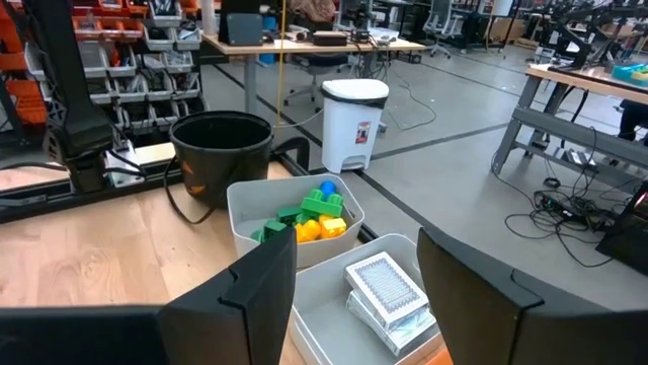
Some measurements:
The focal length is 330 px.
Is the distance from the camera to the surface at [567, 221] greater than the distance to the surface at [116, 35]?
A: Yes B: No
A
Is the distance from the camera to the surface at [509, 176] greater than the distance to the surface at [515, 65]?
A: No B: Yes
A
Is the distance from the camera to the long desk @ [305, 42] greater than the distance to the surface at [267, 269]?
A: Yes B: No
A
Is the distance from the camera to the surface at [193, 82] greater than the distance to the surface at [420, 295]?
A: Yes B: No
A
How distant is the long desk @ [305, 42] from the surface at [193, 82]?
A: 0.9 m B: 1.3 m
A
